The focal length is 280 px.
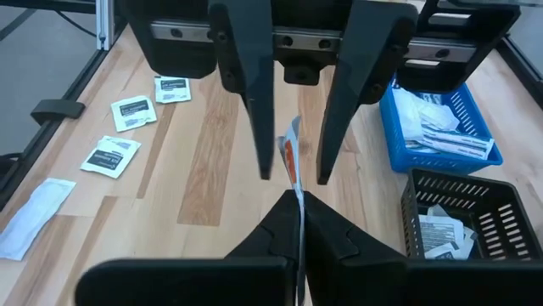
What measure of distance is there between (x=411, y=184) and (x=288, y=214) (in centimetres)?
24.5

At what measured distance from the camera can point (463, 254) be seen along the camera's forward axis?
0.28 meters

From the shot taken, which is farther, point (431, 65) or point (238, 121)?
point (238, 121)

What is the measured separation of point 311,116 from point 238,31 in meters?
0.30

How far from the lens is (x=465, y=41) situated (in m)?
0.13

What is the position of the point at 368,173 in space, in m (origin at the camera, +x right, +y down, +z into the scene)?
(0.121, 0.024, 0.346)

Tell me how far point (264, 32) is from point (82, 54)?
0.51 meters

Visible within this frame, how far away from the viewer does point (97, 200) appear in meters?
0.30

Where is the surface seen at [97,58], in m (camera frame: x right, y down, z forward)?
(-0.287, -0.158, 0.447)

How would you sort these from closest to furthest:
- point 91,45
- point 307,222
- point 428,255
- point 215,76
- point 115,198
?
point 307,222, point 428,255, point 115,198, point 215,76, point 91,45

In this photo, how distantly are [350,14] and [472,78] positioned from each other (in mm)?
496

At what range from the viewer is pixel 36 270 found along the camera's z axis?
0.838 feet

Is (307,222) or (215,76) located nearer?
(307,222)

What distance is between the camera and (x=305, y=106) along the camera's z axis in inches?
16.13

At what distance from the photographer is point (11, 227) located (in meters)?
0.28

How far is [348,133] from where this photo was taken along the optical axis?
0.38 metres

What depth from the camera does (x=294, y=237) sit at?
69mm
